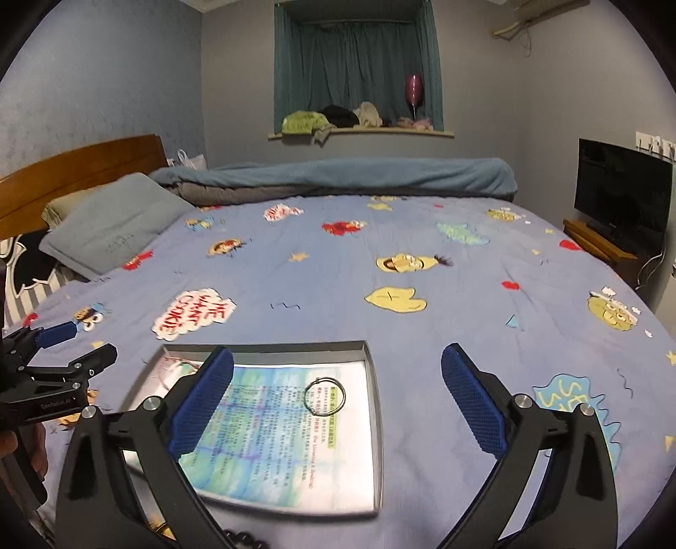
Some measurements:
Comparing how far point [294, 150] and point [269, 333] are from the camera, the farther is point [294, 150].
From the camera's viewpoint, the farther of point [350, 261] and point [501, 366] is point [350, 261].
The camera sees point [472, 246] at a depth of 56.8 cm.
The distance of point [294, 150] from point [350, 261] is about 189.1 cm.
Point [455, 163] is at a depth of 100.7 cm.
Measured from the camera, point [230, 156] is 209.7 cm away.
